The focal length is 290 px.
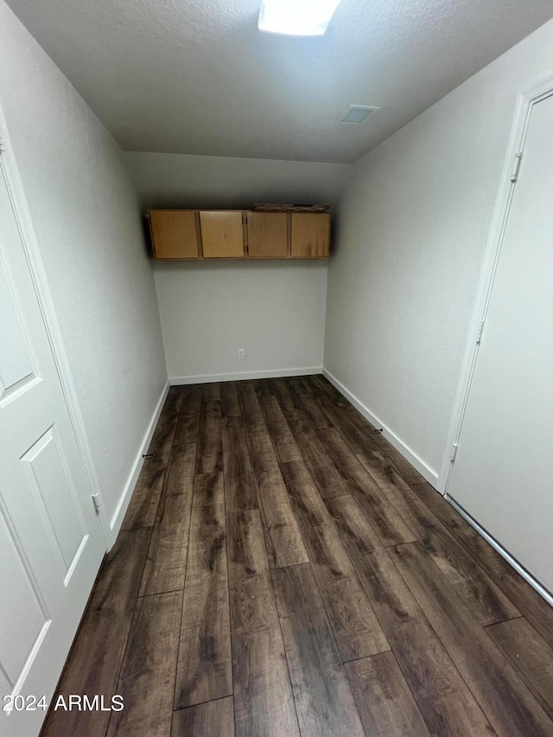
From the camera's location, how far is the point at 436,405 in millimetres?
1824

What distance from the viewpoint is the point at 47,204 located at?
1150mm

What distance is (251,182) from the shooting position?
264 centimetres

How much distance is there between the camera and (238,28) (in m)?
1.10

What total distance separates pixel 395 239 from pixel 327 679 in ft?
7.94

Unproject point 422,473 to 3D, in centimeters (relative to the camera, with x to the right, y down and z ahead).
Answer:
(101, 73, 198)

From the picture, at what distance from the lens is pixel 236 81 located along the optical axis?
1.42 meters

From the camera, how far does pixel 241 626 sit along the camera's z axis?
116cm

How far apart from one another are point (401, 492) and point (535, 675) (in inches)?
34.7

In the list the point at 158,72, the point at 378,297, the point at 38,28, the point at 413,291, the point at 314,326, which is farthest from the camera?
the point at 314,326

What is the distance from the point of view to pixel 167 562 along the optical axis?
1419 millimetres

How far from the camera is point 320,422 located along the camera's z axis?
2646 millimetres

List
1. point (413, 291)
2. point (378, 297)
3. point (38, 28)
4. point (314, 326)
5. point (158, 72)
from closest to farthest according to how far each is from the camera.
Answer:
point (38, 28) < point (158, 72) < point (413, 291) < point (378, 297) < point (314, 326)

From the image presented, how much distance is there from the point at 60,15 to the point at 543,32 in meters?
1.80

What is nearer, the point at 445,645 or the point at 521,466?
the point at 445,645

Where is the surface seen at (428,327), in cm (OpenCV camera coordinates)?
(98, -26, 185)

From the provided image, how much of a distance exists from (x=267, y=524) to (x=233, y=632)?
0.52 m

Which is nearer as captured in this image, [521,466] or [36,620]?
[36,620]

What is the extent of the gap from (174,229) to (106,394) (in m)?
1.80

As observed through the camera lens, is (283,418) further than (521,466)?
Yes

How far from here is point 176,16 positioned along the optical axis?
1.05 metres

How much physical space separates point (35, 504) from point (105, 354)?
33.8 inches

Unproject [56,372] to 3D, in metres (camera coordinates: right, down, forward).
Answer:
(-0.89, 0.02, 1.15)
